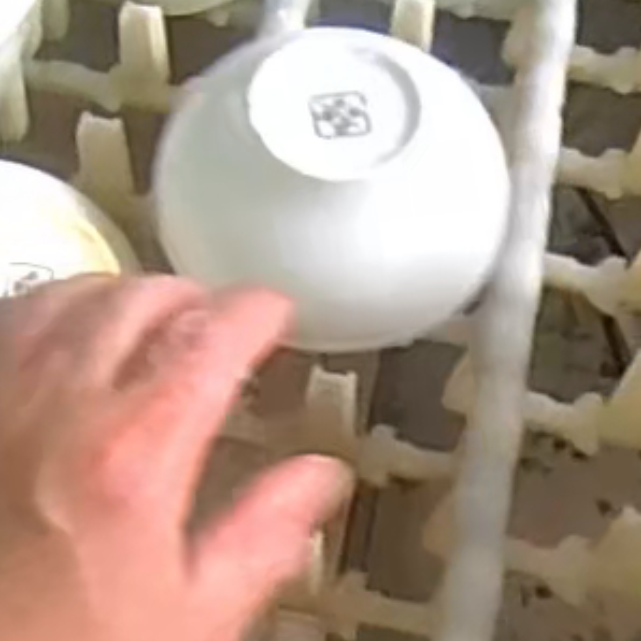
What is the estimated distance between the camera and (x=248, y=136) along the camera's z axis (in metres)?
0.423

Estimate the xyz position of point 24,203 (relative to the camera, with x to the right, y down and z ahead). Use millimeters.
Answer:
(-94, -37, 435)

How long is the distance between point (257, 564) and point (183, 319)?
60 mm

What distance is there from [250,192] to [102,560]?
0.157 meters

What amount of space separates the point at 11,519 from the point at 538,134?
25.4cm

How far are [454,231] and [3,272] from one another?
5.62 inches

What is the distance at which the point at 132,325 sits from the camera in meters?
0.332

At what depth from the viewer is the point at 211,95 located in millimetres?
436

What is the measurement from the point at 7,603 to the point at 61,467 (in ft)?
0.098

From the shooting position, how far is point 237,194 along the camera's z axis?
431 millimetres

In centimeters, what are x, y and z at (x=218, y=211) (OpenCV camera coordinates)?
(-3.3, -3.5, 43.8)

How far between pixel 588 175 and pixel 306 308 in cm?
16.3

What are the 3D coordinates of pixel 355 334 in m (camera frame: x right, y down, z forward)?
(0.011, 0.004, 0.432)

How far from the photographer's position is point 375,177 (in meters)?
0.419

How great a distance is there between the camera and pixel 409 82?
43.0 cm

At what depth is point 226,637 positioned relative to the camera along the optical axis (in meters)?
0.326

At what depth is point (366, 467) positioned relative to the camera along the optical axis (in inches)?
18.77

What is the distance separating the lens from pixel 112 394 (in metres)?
0.317
